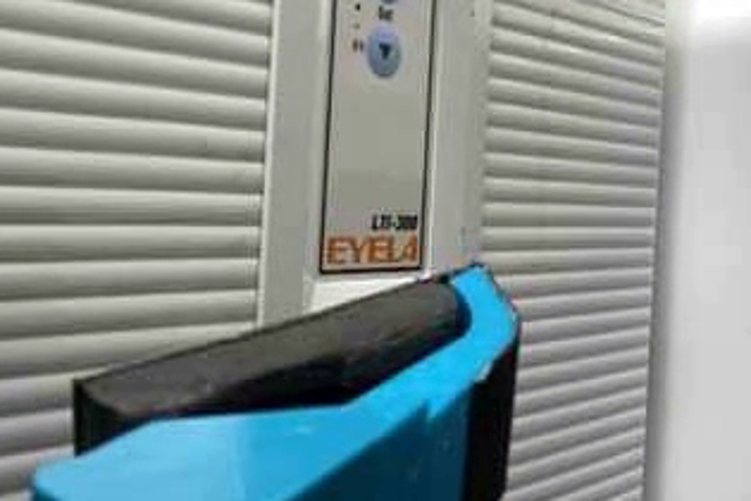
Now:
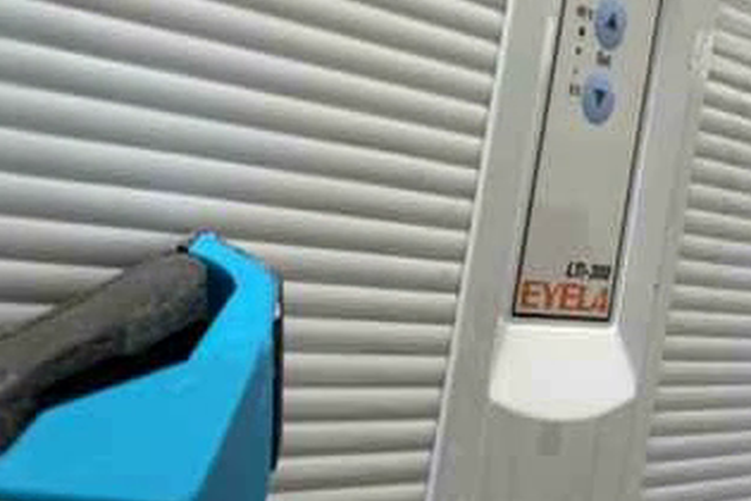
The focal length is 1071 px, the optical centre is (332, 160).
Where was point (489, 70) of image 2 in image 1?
[265, 32]
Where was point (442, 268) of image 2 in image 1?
[238, 233]
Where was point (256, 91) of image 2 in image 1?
[11, 71]
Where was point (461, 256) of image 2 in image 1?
[256, 220]
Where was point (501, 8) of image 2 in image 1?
out of view
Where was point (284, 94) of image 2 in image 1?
[44, 71]
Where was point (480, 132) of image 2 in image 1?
[262, 95]
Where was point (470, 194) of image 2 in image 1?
[259, 158]
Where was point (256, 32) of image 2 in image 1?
[3, 10]
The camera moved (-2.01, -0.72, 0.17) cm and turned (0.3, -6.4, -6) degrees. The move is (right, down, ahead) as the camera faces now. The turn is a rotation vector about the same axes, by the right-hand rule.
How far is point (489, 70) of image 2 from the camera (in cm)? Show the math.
In image 1: (265, 32)
Lens distortion: small
Without the rotation = (265, 32) rotated by (-0.3, 6.4, 6) degrees = (398, 38)
Shift in x = 398 - 489 = -91 px
Pixels from centre = 398 - 332 = 66 px
Depth = (focal length * move right - pixels from centre * move ahead) / shift = (1071 * (-2.01) - 66 * 0.17) / (-91) = (-2152.71 - 11.22) / (-91) = -2163.93 / (-91) = 23.8 cm
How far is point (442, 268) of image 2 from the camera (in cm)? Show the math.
In image 1: (238, 233)
Lens distortion: small
Without the rotation = (238, 233) rotated by (-0.3, 6.4, 6) degrees = (350, 234)
Shift in x = 350 - 442 = -92 px
Pixels from centre = 350 - 332 = 18 px
Depth = (focal length * move right - pixels from centre * move ahead) / shift = (1071 * (-2.01) - 18 * 0.17) / (-92) = (-2152.71 - 3.06) / (-92) = -2155.77 / (-92) = 23.4 cm
